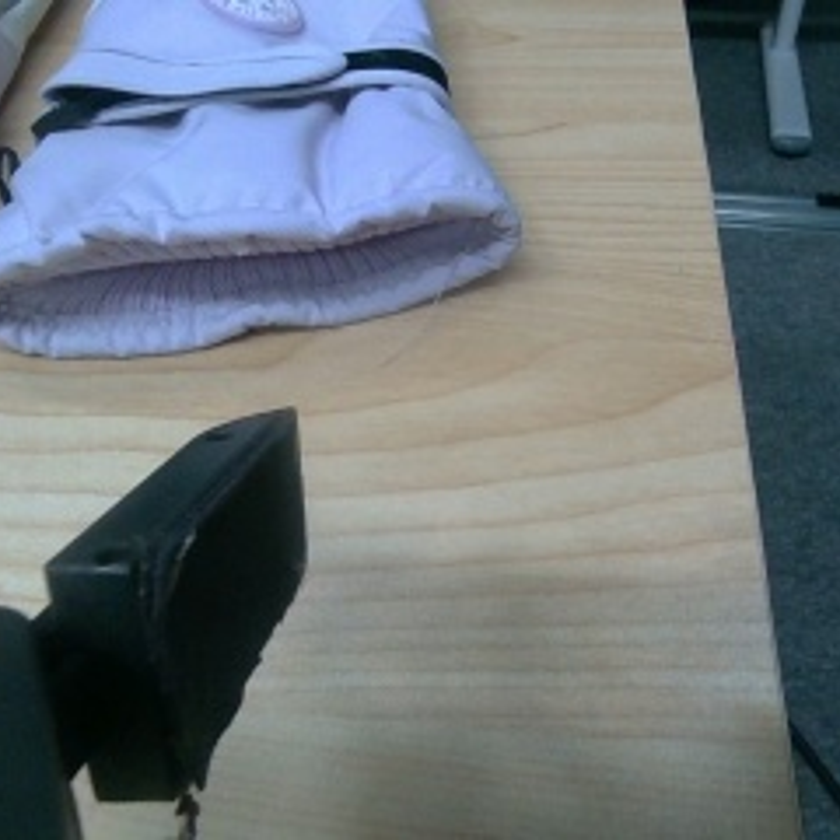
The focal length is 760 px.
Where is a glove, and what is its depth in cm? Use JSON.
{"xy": [253, 187], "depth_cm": 15.4}
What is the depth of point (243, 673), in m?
0.079
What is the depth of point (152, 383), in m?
0.165
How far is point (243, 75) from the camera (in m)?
0.180
